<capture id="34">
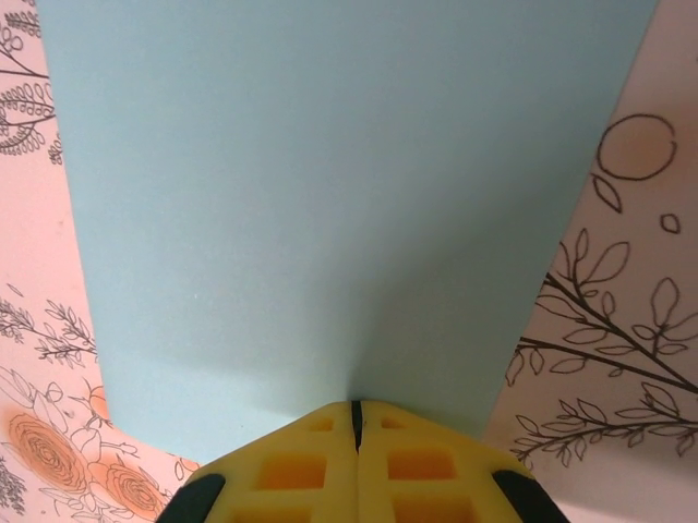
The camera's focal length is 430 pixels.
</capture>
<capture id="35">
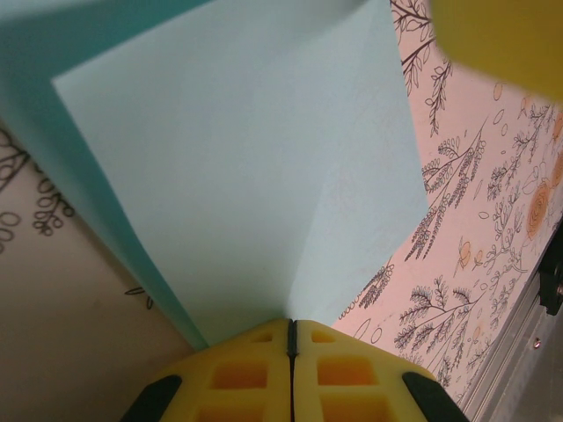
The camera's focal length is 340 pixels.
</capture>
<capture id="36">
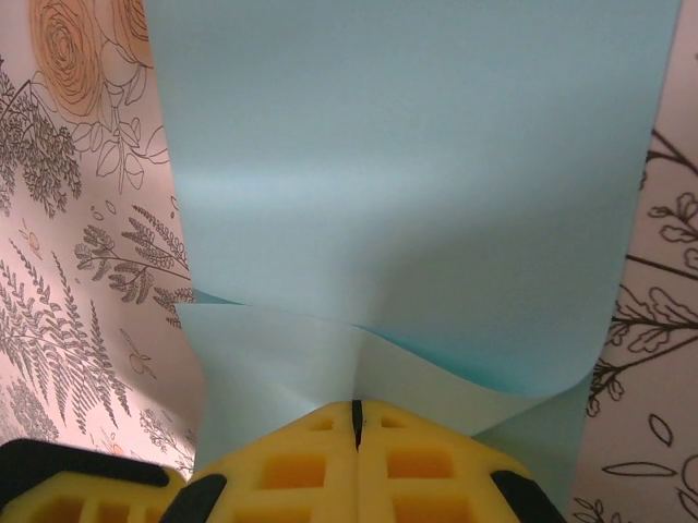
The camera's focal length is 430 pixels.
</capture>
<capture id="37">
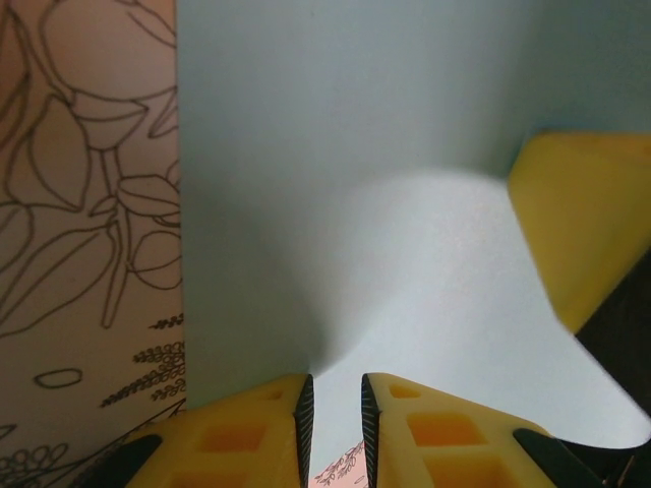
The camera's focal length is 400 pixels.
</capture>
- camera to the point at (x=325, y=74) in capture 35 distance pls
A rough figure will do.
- The depth of the point at (x=325, y=74) in capture 35 is 3 inches.
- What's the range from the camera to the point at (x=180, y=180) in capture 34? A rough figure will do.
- The depth of the point at (x=180, y=180) in capture 34 is 3 inches.
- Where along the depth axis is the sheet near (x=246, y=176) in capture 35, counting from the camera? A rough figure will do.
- The range from the camera to the sheet near (x=246, y=176) in capture 35 is 3 inches.
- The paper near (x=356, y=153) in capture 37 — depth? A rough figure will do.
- The depth of the paper near (x=356, y=153) in capture 37 is 3 inches.
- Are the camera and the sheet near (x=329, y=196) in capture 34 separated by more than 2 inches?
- yep
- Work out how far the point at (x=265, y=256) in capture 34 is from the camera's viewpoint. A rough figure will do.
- From the look of it, the point at (x=265, y=256) in capture 34 is 3 inches from the camera.
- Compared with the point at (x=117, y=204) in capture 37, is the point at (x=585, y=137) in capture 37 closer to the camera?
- nope
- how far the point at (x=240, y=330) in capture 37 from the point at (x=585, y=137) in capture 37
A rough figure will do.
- The distance from the point at (x=240, y=330) in capture 37 to the point at (x=585, y=137) in capture 37 is 3 inches.
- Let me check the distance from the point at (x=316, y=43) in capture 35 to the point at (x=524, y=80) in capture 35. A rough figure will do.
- The distance separating the point at (x=316, y=43) in capture 35 and the point at (x=524, y=80) in capture 35 is roughly 2 inches.
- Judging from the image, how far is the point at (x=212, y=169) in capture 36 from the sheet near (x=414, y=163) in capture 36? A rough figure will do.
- A string stretched from the point at (x=212, y=169) in capture 36 to the sheet near (x=414, y=163) in capture 36 would measure 2 inches.
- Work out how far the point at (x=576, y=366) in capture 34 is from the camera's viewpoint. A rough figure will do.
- In camera coordinates, the point at (x=576, y=366) in capture 34 has a depth of 3 inches.
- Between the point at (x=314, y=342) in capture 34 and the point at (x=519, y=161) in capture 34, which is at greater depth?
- For the point at (x=314, y=342) in capture 34 versus the point at (x=519, y=161) in capture 34, the deeper object is the point at (x=314, y=342) in capture 34.
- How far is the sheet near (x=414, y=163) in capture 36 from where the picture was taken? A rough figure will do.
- The sheet near (x=414, y=163) in capture 36 has a depth from the camera of 3 inches.
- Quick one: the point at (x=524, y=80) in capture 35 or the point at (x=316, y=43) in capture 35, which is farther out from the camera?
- For the point at (x=316, y=43) in capture 35 versus the point at (x=524, y=80) in capture 35, the deeper object is the point at (x=316, y=43) in capture 35.
